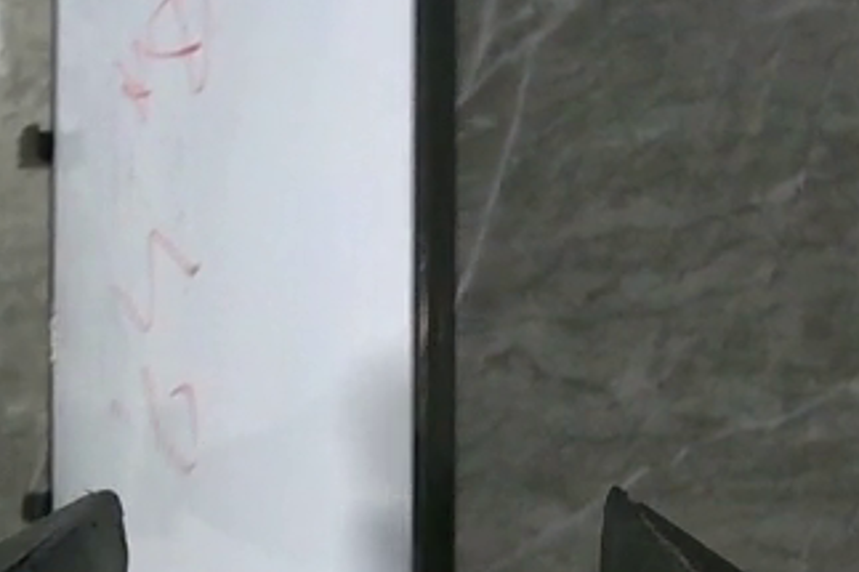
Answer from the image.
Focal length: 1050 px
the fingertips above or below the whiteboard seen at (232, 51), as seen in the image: Below.
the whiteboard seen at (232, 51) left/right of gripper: Left.
